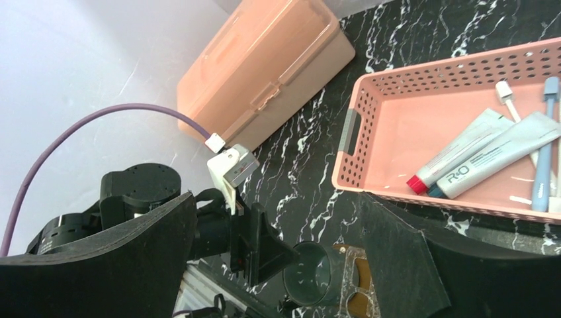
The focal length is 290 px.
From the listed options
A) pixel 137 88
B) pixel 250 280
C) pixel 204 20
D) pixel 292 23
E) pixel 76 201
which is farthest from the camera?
pixel 204 20

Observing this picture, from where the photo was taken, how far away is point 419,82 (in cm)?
46.9

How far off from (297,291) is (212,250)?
17.0 centimetres

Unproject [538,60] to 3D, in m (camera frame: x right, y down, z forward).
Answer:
(0.323, -0.127, 0.356)

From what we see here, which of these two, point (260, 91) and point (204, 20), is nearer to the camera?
point (260, 91)

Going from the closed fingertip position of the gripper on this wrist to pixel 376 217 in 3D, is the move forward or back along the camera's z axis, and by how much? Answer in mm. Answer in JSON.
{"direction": "back", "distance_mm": 29}

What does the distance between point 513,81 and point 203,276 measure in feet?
2.543

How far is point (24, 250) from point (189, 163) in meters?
0.403

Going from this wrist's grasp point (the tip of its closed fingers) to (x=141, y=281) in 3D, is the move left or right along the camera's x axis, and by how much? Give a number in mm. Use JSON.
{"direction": "left", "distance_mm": 36}

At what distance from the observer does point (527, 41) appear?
0.422 m

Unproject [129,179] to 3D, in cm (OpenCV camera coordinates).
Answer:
(-14.5, 1.7, 27.3)

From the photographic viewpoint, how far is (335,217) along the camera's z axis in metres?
0.547

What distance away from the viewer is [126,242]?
0.082 m

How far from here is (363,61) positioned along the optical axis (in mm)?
629

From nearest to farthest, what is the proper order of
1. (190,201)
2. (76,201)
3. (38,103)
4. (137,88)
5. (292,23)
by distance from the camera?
(190,201)
(292,23)
(38,103)
(76,201)
(137,88)

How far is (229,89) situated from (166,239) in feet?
1.784

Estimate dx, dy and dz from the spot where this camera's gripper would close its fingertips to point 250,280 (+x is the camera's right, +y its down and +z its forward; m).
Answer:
(-0.028, 0.122, 0.187)

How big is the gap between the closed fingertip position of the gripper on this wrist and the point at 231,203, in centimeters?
18.7

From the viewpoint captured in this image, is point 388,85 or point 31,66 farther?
point 31,66

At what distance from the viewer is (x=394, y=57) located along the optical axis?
57.6 centimetres

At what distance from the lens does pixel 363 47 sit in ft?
2.114

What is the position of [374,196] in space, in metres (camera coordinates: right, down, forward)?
(0.042, 0.016, 0.130)

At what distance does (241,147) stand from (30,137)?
0.537m

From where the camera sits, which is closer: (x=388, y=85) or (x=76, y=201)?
(x=388, y=85)

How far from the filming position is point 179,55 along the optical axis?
2.556 feet

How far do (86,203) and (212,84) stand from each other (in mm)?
406

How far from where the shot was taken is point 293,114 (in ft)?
2.365
